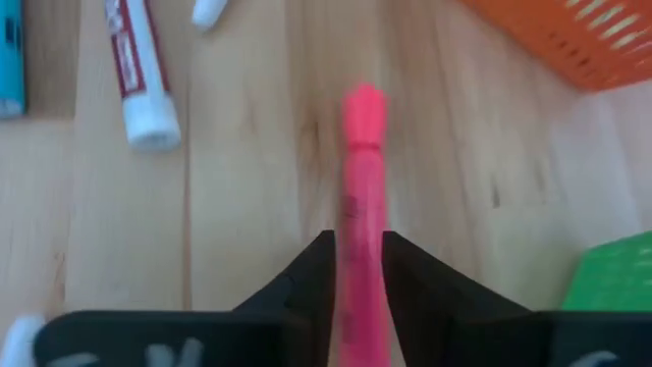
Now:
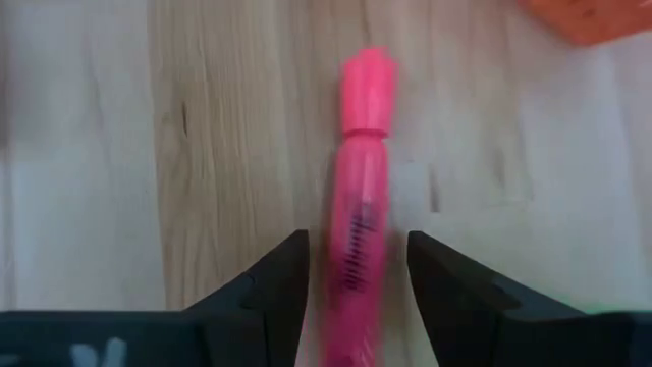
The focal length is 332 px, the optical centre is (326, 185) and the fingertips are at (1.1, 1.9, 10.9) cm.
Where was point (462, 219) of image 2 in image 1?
[515, 212]
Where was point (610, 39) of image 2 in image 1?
[609, 87]
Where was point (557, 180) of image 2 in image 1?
[580, 187]
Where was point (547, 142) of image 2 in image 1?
[570, 159]
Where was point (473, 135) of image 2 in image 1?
[519, 151]
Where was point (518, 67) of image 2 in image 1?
[545, 106]
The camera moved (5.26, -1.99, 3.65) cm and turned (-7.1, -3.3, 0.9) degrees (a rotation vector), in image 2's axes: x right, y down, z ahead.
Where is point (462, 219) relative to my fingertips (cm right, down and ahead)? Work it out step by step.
In image 1: (515, 212)
Lens distortion: small
Without the rotation = (515, 212) rotated by (7.1, 3.3, -0.9) degrees = (541, 168)
Parallax in x = 541 - 462 = 79 px
Pixels from centre = 541 - 326 = 215 px
Depth = (focal length · move right - pixels from centre · move ahead) / parallax = (332 · 5.26 - 215 · 3.65) / 79 = (1746.32 - 784.75) / 79 = 961.57 / 79 = 12.2 cm
Right of the camera = (x - centre x) · depth / focal length = (462 - 326) · 12.2 / 332 = 5.0 cm
Down from the camera = (y - centre y) · depth / focal length = (219 - 185) · 12.2 / 332 = 1.2 cm
Offset = (right, down, depth) - fingertips = (5.0, 1.2, 12.2) - (1.1, 1.9, 10.9) = (3.9, -0.7, 1.3) cm
Would closing now pinch that exact spot? maybe
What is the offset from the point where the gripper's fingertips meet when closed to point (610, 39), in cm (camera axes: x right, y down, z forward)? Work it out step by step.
In image 1: (609, 87)
Lens distortion: small
Without the rotation = (609, 87) rotated by (7.1, 3.3, -0.9) degrees = (657, 28)
Parallax in x = 657 - 610 = 47 px
Pixels from centre = 657 - 326 = 331 px
Depth = (focal length · move right - pixels from centre · move ahead) / parallax = (332 · 5.26 - 331 · 3.65) / 47 = (1746.32 - 1208.15) / 47 = 538.17 / 47 = 11.5 cm
Right of the camera ≈ 10.0 cm
Down from the camera ≈ -5.1 cm
Offset = (right, down, depth) - fingertips = (10.0, -5.1, 11.5) - (1.1, 1.9, 10.9) = (8.9, -7.0, 0.6) cm
Would closing now pinch that exact spot? no
